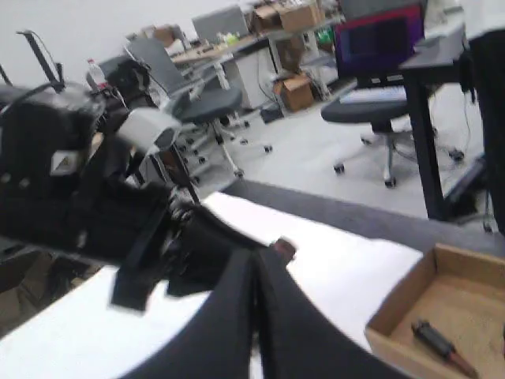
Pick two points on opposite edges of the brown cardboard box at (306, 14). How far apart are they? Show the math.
True size ≈ 33.5 cm
Edges: (281, 21), (321, 11)
Apparent size = sqrt((321 - 281)^2 + (21 - 11)^2) = 41 px
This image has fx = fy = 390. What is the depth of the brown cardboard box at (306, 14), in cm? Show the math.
Distance = focal length * true size / apparent size = 390 * 33.5 / 41 = 318.7 cm
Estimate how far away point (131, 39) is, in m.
4.235
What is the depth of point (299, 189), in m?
2.167
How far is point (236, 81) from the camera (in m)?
3.562
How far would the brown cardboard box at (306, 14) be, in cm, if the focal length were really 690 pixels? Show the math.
Distance = focal length * true size / apparent size = 690 * 33.5 / 41 = 563.8 cm
